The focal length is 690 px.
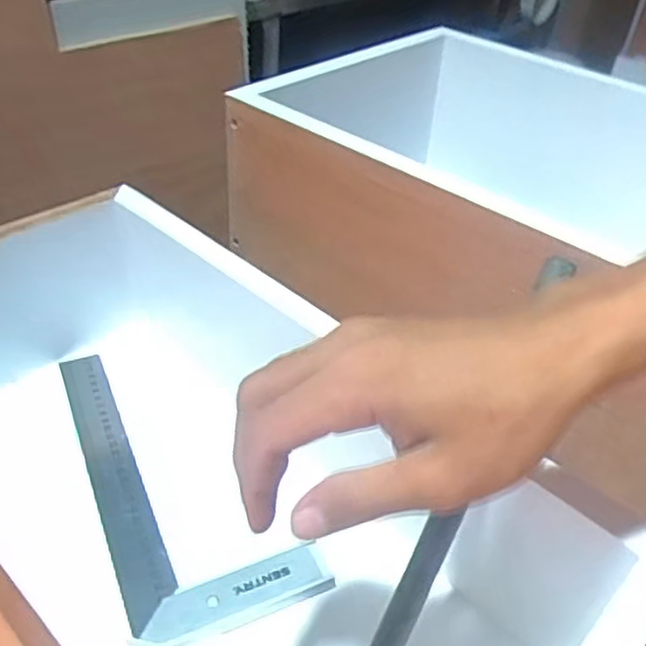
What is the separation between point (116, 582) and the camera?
1.587ft

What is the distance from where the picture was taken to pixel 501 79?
2.595ft

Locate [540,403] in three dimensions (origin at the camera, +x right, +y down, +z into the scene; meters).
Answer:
(0.080, 0.030, 0.251)

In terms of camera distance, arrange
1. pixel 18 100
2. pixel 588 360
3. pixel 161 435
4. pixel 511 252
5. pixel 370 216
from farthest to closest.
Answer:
1. pixel 18 100
2. pixel 161 435
3. pixel 370 216
4. pixel 511 252
5. pixel 588 360

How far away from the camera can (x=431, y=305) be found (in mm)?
582

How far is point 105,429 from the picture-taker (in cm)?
58.7

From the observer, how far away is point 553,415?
25.2cm

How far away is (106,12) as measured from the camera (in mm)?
1265

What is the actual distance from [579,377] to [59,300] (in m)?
0.558

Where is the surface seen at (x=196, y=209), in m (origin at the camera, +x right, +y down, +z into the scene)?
(-0.272, -0.246, 1.488)

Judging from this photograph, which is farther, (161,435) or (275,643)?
(161,435)

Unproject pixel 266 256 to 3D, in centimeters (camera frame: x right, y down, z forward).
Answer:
(-5.9, -7.0, 71.9)

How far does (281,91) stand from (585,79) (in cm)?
38.5

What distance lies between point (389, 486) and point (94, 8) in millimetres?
1252

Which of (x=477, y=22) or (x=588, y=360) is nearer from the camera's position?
(x=588, y=360)

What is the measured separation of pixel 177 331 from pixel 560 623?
18.55 inches

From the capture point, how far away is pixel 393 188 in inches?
21.68

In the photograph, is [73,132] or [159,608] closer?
[159,608]

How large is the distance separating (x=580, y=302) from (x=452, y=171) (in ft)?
2.028

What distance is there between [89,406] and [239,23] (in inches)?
44.67

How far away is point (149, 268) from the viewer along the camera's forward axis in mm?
705

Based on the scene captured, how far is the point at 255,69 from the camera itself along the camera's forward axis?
1.607 metres

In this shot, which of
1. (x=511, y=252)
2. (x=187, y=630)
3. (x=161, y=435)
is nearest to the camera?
(x=187, y=630)
